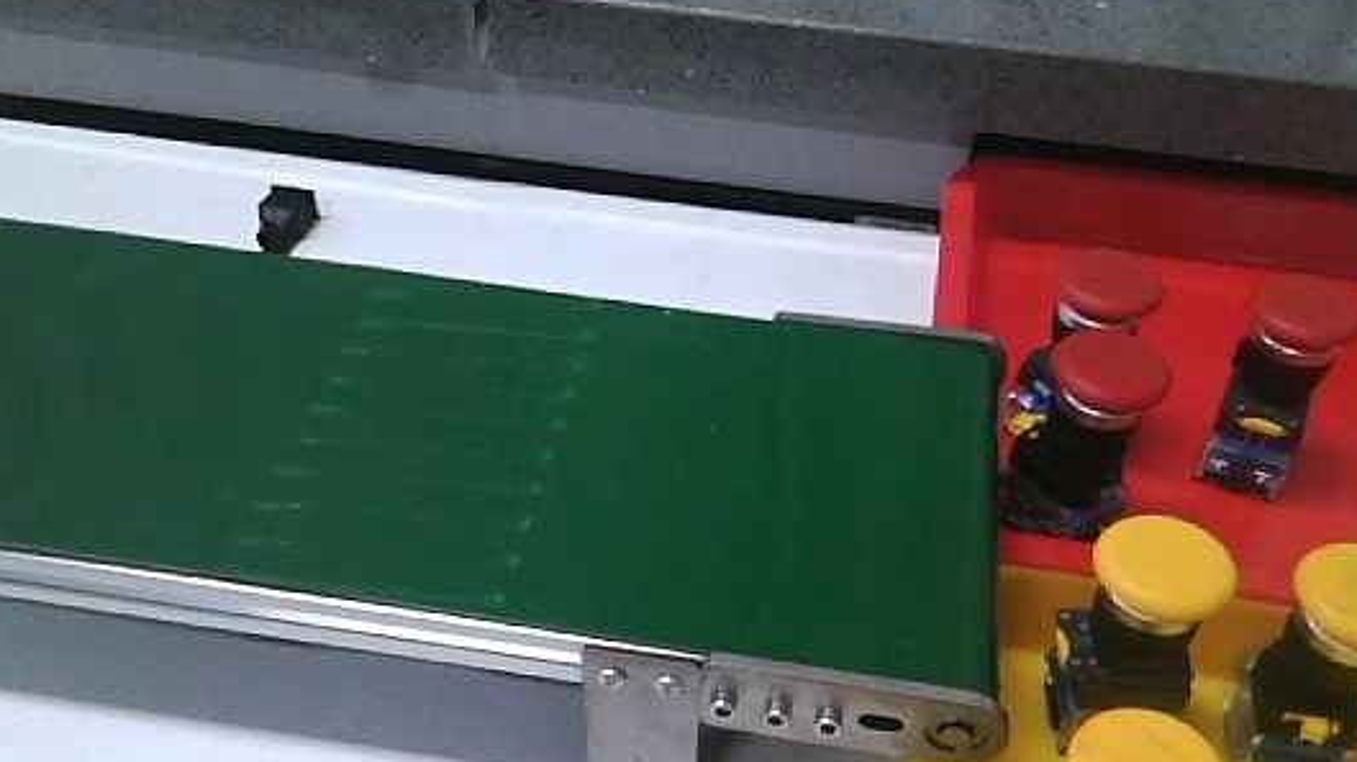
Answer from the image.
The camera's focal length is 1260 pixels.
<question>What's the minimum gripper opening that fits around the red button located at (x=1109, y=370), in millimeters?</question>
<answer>about 36 millimeters</answer>
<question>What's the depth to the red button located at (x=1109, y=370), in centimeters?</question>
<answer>about 40.5 centimeters</answer>
